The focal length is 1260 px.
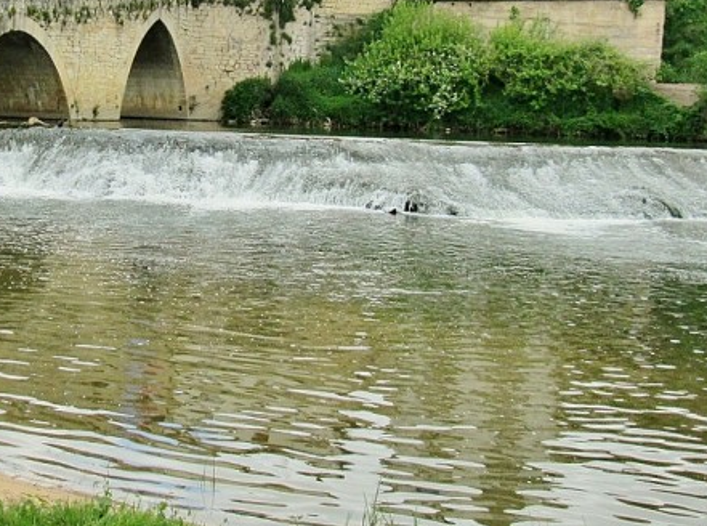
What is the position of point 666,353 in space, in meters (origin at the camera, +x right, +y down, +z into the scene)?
(2.94, 0.83, 12.65)

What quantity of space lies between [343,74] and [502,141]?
24.9 feet

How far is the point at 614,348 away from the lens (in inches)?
500

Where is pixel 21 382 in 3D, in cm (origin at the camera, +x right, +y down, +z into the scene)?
(-269, 98, 1011)

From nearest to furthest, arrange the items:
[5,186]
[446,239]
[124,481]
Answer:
1. [124,481]
2. [446,239]
3. [5,186]

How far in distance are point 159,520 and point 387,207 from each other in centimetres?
1725

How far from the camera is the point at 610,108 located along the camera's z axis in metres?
39.0

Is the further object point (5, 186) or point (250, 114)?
point (250, 114)

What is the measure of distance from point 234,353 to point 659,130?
93.0 feet

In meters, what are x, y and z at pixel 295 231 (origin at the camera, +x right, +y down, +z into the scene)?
(-0.91, -0.49, 19.88)

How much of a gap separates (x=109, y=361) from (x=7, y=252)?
6.27 m

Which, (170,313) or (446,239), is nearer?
(170,313)

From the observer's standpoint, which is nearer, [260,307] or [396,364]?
[396,364]

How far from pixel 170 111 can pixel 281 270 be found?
26206 mm

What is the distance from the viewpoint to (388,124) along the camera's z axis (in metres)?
39.8

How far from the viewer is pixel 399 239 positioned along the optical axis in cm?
1949

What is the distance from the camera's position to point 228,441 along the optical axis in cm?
879

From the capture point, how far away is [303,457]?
8.48 metres

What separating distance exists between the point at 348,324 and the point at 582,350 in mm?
2279

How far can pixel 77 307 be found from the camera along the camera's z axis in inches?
525

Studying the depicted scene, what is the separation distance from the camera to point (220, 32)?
40585 millimetres

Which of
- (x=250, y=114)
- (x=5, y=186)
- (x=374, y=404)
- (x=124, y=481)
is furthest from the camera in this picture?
(x=250, y=114)

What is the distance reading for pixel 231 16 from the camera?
4067cm
